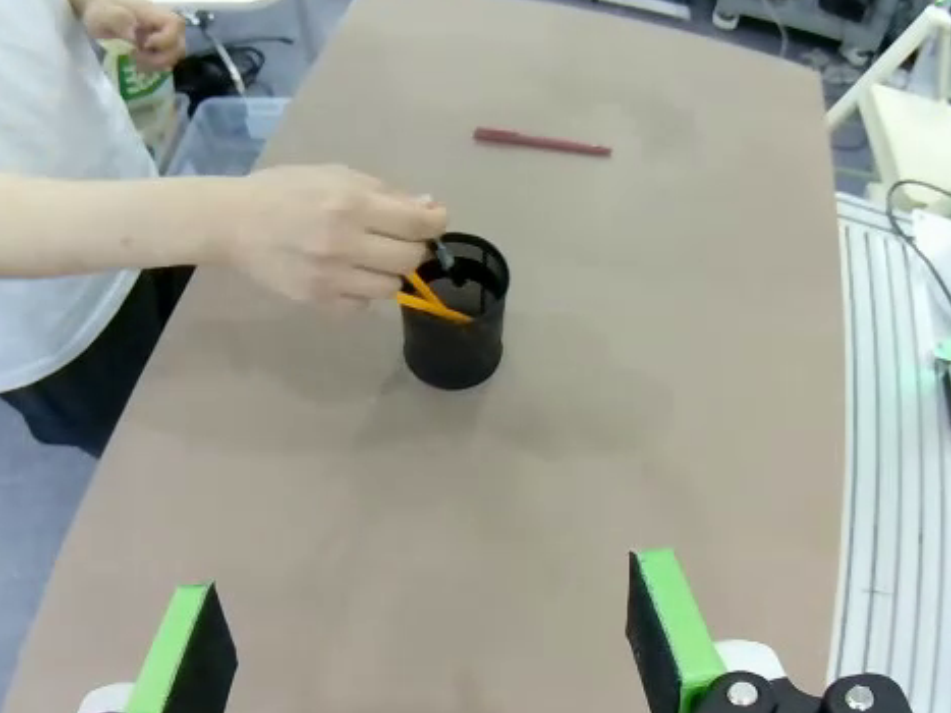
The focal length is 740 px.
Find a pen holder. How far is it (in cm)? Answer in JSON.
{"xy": [446, 353], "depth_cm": 55.1}
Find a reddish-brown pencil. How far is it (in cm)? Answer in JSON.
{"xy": [487, 135], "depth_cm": 72.9}
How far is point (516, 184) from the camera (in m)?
0.698
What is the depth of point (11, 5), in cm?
50.6
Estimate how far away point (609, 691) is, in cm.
47.9
